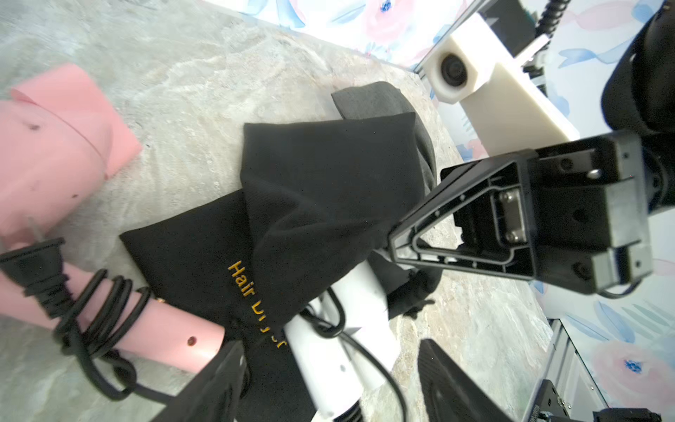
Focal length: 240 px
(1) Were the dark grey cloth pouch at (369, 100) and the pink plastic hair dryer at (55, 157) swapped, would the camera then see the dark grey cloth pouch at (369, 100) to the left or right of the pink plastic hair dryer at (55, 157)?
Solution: Left
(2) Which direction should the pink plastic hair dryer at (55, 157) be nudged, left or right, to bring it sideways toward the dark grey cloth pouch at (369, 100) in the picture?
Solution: Right
